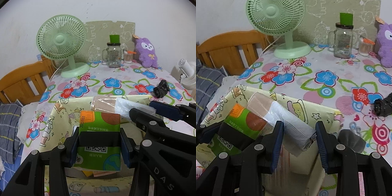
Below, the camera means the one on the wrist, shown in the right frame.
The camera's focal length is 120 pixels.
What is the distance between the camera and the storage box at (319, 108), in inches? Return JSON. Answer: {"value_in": 6.2}
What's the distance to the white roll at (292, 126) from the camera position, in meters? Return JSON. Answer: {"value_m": 0.116}
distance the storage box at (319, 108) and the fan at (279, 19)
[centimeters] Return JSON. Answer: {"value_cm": 32.7}
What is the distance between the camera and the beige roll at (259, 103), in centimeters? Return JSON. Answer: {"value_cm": 13.9}
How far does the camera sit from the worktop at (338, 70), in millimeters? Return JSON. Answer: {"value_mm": 375}
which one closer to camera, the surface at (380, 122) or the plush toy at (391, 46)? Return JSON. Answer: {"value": "surface at (380, 122)"}
